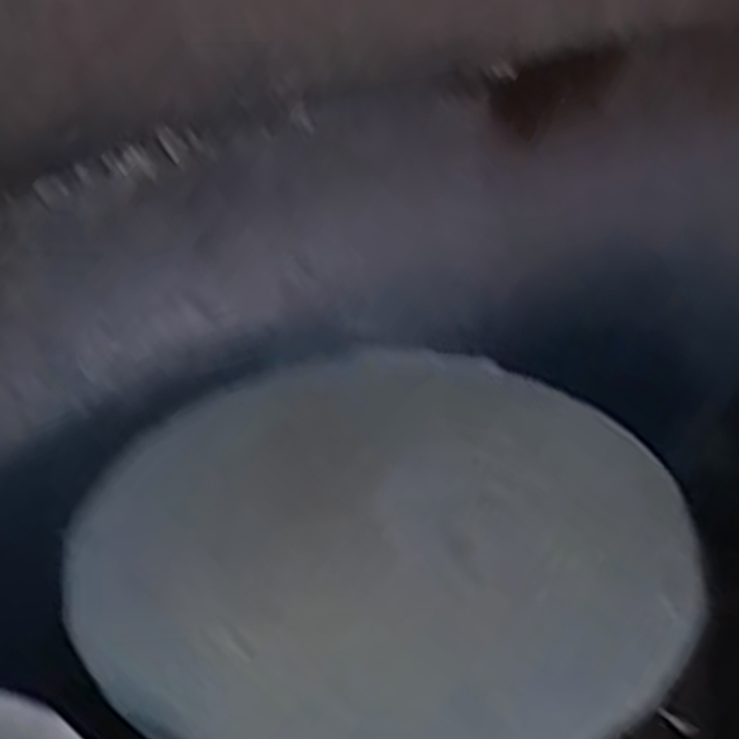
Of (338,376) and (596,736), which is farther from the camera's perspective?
(338,376)

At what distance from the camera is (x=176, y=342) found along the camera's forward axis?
3.179 ft

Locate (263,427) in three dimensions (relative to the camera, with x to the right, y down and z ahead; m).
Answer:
(-0.068, 0.038, 0.785)

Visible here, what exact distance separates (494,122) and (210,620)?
57.4 centimetres

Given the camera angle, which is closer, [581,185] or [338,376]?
[338,376]

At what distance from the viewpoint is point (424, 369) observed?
0.850 metres

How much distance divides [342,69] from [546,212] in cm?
22.1

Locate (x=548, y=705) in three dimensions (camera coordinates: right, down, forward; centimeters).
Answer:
(9.5, 17.9, 63.1)

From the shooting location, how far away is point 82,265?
880mm

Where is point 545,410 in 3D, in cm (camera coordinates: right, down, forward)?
(12.2, 2.8, 83.2)

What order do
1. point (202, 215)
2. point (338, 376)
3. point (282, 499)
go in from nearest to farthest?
point (282, 499)
point (338, 376)
point (202, 215)

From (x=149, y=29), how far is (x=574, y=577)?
0.605 meters

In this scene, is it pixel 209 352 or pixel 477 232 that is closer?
pixel 209 352

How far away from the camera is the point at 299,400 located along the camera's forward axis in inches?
31.72

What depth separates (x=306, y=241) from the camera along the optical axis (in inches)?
40.31

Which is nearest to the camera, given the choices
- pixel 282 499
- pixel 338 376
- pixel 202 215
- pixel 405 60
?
pixel 282 499

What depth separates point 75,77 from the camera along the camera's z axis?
1028mm

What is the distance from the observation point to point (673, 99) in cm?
112.4

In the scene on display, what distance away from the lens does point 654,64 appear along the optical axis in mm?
1111

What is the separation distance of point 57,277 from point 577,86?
506 millimetres

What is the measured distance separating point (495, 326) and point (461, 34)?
26.0 centimetres

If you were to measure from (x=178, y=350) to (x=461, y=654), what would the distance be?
1.352ft

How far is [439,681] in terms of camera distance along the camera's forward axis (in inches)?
25.07
